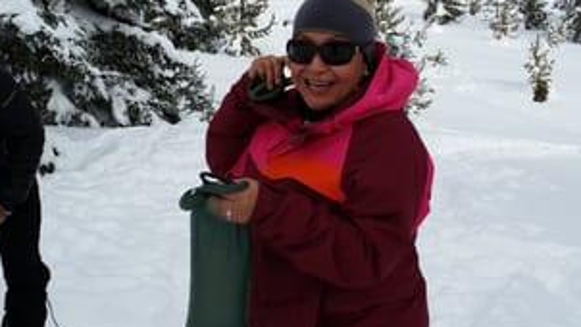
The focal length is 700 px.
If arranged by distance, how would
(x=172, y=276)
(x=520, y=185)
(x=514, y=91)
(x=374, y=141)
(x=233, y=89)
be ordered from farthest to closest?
1. (x=514, y=91)
2. (x=520, y=185)
3. (x=172, y=276)
4. (x=233, y=89)
5. (x=374, y=141)

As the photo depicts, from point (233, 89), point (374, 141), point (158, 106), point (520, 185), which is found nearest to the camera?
point (374, 141)

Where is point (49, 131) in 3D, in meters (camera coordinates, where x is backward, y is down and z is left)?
(-9.75, -0.44, 3.36)

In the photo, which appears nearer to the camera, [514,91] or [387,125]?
[387,125]

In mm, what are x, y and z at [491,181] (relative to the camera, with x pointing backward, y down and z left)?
(-10479, 267, -2974)

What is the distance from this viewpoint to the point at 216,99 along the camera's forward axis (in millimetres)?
17634

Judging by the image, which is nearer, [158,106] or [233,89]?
[233,89]

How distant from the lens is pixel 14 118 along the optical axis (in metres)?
3.72

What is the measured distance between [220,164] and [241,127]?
0.17 m

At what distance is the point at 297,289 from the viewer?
220 centimetres

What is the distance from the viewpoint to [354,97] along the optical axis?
7.07ft

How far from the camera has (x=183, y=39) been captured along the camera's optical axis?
59.0ft

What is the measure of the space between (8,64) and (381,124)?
7.78 m

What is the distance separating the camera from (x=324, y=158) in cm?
208

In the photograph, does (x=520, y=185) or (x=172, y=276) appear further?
(x=520, y=185)

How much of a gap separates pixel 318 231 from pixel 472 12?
5552 centimetres

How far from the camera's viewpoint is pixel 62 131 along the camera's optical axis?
33.5ft

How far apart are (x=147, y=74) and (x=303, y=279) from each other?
11041mm

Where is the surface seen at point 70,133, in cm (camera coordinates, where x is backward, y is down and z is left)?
(-1033, -44, 325)

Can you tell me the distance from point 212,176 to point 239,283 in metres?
0.34

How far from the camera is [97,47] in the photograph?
1134cm

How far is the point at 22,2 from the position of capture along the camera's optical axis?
802cm

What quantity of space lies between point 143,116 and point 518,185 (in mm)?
6170
